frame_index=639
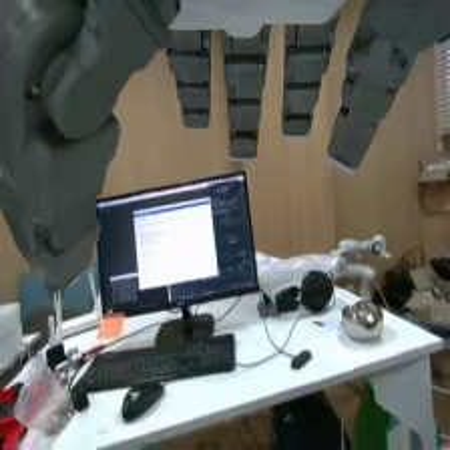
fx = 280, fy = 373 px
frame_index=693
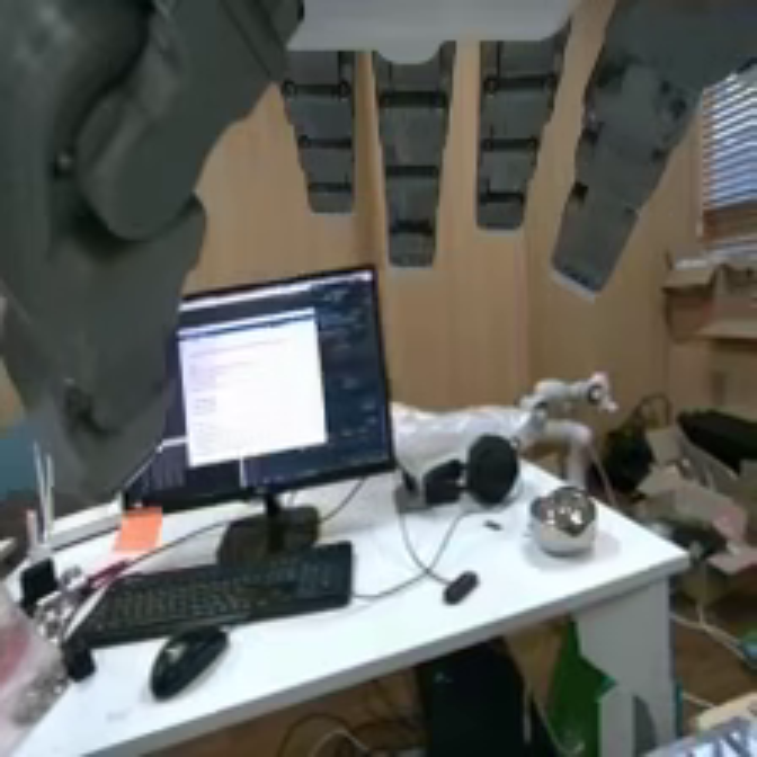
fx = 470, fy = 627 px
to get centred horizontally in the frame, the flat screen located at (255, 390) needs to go right.
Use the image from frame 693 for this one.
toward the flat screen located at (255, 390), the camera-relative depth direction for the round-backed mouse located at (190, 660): farther
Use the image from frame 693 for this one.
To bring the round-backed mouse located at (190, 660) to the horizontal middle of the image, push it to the right.
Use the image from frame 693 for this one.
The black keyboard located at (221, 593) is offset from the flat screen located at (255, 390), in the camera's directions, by 1.1 centimetres to the left, 25.2 centimetres down and 16.7 centimetres back.
